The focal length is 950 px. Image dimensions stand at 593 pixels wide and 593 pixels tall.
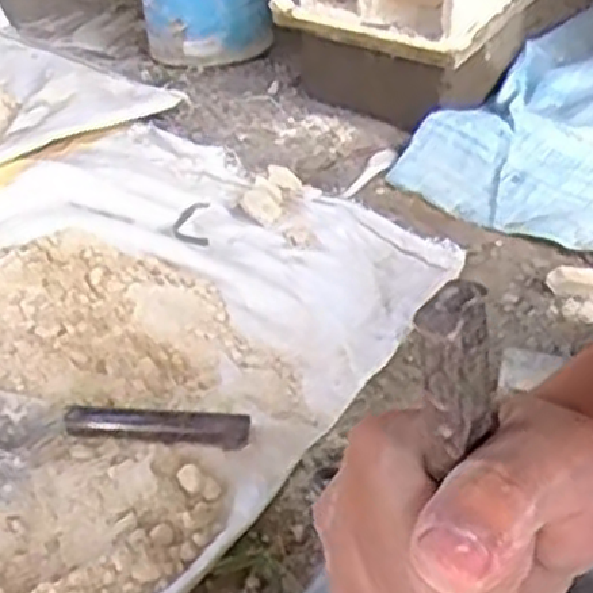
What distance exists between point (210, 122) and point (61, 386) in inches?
19.71

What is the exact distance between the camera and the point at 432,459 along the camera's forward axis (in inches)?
9.43

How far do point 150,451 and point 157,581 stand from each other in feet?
0.33

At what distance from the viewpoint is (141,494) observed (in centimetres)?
68.5

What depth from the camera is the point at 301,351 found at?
2.705ft

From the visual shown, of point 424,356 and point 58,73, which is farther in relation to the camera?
point 58,73

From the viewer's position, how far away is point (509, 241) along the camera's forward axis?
95.2cm

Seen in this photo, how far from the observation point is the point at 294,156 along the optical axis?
109.8 centimetres

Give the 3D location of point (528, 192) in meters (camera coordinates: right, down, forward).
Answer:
(0.245, -0.109, 0.995)

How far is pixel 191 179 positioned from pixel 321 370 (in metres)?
0.33

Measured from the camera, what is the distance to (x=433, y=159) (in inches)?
40.83

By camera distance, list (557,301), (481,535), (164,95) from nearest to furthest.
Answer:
(481,535) → (557,301) → (164,95)

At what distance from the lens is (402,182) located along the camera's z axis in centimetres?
102.9

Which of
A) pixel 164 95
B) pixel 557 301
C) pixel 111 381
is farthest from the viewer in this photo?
pixel 164 95

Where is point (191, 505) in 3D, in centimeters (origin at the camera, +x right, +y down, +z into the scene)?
(-7.4, 14.8, 68.3)

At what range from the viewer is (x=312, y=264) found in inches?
35.74

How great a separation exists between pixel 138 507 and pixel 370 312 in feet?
0.96

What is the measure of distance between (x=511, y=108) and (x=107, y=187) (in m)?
0.48

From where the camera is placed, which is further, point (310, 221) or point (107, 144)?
point (107, 144)

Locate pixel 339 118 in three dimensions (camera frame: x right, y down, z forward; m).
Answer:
(0.053, -0.220, 1.167)

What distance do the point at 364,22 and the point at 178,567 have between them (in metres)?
0.69

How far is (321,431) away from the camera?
2.454 ft
